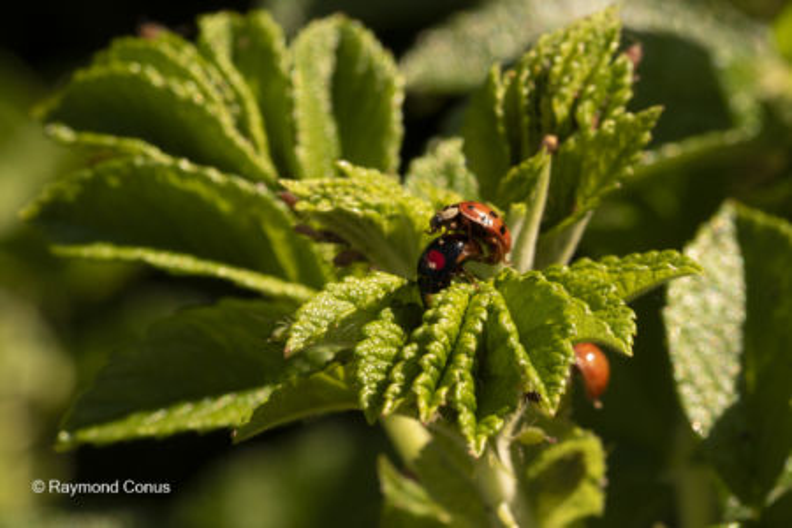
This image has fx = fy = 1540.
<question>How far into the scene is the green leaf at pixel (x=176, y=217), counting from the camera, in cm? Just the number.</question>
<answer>15</answer>
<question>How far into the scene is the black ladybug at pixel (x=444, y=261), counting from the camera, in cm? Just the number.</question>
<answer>13</answer>
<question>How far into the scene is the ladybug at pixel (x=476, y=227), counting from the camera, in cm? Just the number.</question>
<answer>13</answer>
